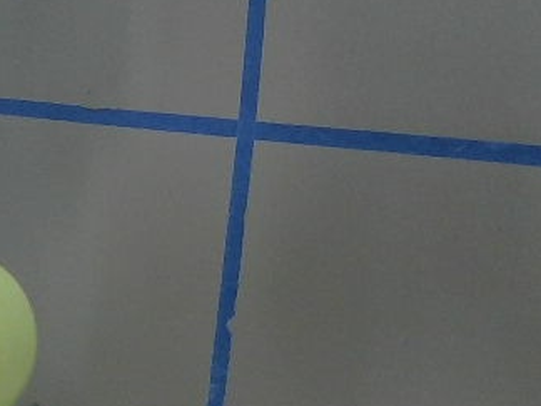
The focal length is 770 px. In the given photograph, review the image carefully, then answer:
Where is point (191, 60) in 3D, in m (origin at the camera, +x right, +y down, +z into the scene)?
(-0.044, -0.079, 0.420)

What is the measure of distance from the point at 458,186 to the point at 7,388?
0.802 feet

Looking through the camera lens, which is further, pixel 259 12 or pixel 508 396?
pixel 259 12

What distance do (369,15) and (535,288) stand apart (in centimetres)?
15.3

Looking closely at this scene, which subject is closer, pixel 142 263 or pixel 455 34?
pixel 455 34

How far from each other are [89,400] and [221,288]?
0.104m

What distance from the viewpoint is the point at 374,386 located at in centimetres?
39.4

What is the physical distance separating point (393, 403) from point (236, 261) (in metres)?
0.104

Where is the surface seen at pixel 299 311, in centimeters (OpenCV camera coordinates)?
(1.5, 5.5, 40.4)

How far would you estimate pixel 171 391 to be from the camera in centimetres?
42.6

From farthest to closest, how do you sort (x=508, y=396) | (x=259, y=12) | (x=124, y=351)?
(x=124, y=351) → (x=259, y=12) → (x=508, y=396)

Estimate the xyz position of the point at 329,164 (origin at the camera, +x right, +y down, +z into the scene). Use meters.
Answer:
(0.030, -0.020, 0.398)

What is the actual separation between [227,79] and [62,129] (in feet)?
0.350

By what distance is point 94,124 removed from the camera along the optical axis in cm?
43.8

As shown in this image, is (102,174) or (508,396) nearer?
(508,396)

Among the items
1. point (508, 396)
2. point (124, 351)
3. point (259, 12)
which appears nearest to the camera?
point (508, 396)

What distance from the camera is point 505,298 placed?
0.375m

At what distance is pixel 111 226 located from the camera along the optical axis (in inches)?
17.15

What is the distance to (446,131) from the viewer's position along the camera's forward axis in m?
0.381

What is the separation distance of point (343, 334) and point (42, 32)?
0.246 m

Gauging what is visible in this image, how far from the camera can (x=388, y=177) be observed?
0.390m

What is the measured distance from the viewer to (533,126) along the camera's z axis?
1.214ft

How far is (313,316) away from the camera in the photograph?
1.320ft
